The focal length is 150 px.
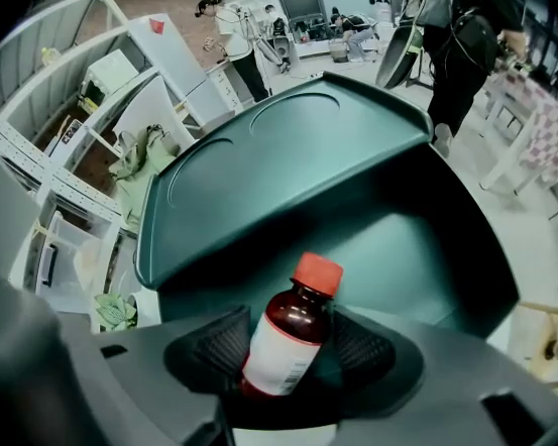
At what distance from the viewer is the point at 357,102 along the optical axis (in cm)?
10.0

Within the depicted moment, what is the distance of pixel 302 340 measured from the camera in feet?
0.229

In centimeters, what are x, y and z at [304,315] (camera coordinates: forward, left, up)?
(8.7, -1.6, -5.9)

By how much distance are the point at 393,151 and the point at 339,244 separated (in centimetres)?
7.9

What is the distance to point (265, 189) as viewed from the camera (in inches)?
3.71

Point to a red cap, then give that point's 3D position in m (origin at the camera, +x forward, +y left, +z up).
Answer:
(317, 271), at (0.088, -0.023, -0.030)

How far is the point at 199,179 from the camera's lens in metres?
0.128

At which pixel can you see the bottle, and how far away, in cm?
(283,340), 7.0 cm

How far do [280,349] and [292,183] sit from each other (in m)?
0.096

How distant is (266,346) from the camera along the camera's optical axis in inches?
3.20

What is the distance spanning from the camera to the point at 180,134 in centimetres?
52.9

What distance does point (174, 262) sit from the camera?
0.097 metres

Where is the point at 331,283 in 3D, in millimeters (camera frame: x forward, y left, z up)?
(86, -32, -37)

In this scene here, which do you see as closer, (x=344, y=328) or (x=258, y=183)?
(x=344, y=328)

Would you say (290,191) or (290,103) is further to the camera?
(290,103)

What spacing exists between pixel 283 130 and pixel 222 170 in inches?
2.30

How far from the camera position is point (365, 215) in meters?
0.120

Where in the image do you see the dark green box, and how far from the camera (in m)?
(416, 254), 0.094 m

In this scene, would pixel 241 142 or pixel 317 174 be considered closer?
pixel 317 174
